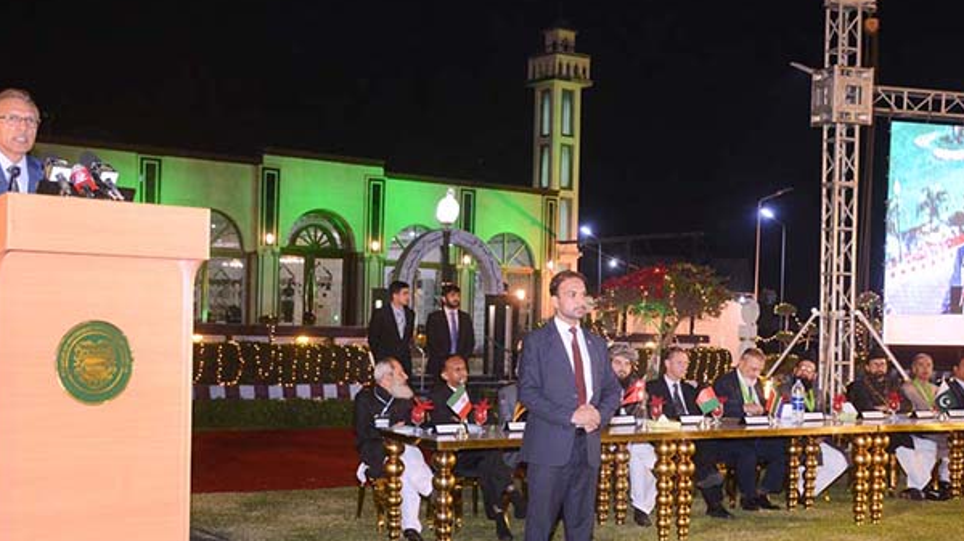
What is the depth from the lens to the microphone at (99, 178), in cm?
308.0
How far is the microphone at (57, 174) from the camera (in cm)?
301.8
